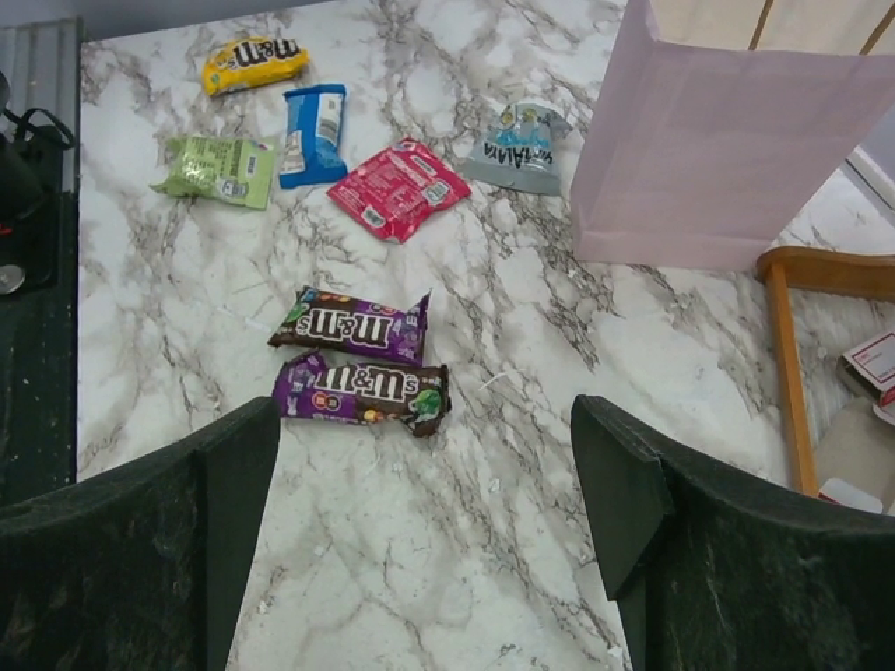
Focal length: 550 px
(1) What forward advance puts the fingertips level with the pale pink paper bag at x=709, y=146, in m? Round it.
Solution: Approx. 0.23 m.
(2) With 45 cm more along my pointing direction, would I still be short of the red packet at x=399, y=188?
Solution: No.
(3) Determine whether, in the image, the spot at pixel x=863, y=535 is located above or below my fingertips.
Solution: Below.
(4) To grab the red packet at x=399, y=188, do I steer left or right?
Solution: Left.
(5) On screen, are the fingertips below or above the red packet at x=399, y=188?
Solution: Below.
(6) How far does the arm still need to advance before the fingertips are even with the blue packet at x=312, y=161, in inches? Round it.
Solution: Approx. 14 in.
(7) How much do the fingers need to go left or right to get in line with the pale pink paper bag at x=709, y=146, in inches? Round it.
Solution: Right: 7 in.
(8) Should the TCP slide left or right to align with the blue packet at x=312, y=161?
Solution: Left.
